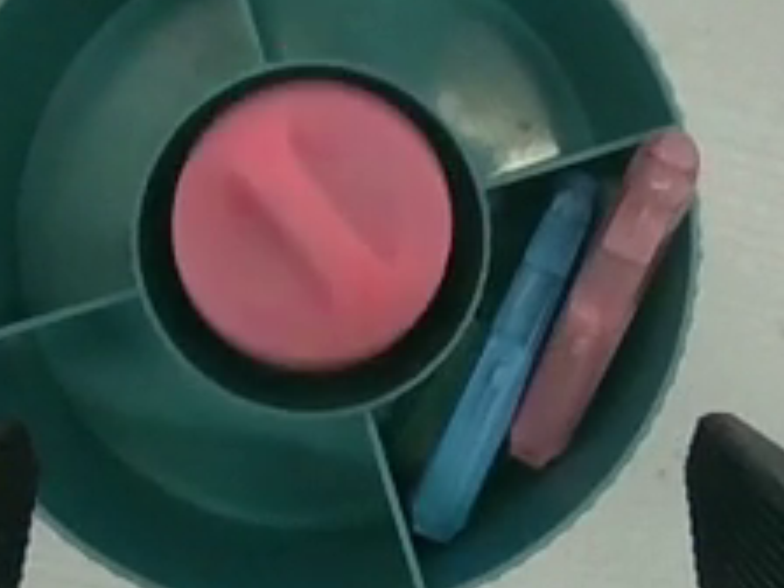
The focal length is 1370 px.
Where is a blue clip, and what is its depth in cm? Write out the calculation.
Pixel: (505, 362)
Edges: (425, 536), (593, 175)
Apparent size = sqrt((593 - 425)**2 + (536 - 175)**2) = 398 px
True size ~ 8.1 cm
Distance = focal length * true size / apparent size = 1370 * 8.1 / 398 = 27.9 cm
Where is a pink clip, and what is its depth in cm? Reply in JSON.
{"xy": [610, 292], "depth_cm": 26.1}
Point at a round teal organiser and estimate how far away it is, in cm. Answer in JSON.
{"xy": [15, 64], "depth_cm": 28.0}
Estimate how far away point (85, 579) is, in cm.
35.2
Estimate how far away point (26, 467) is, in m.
0.152
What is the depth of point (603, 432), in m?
0.275
